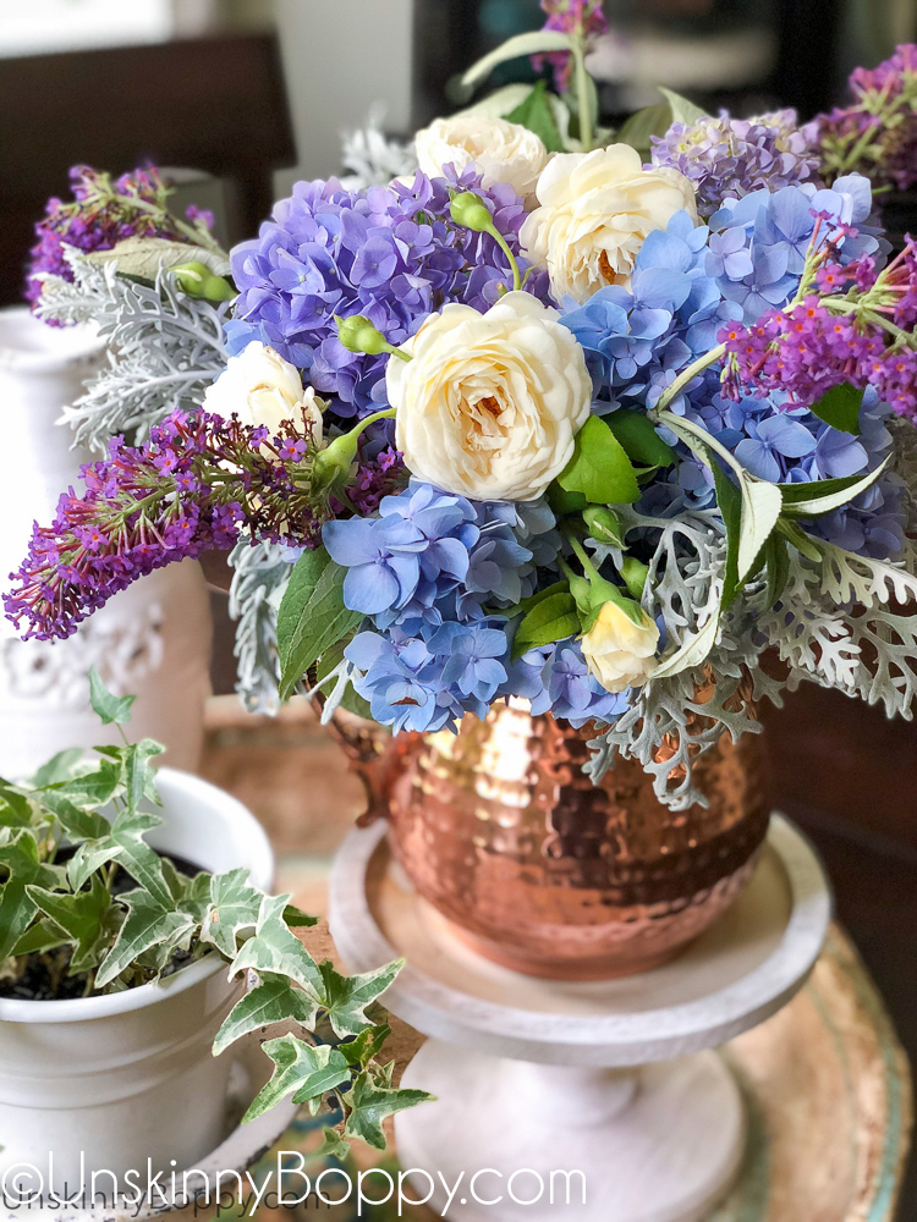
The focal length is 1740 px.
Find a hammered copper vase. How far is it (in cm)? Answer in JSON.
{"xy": [567, 842], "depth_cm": 73.2}
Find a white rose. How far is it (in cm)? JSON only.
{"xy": [489, 400], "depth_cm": 58.7}
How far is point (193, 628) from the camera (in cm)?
84.2
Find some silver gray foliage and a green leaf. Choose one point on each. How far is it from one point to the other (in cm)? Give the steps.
Silver gray foliage: at (676, 694), depth ≈ 61.1 cm
Green leaf: at (311, 616), depth ≈ 60.4 cm
Offset across the image ≈ 13.1 cm
Depth offset = 61.1 − 60.4 = 0.7 cm
Distance = √(offset across the image² + depth offset²) = √(13.1² + 0.7²) = 13.1 cm
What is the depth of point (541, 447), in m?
0.573
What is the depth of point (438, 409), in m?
0.566
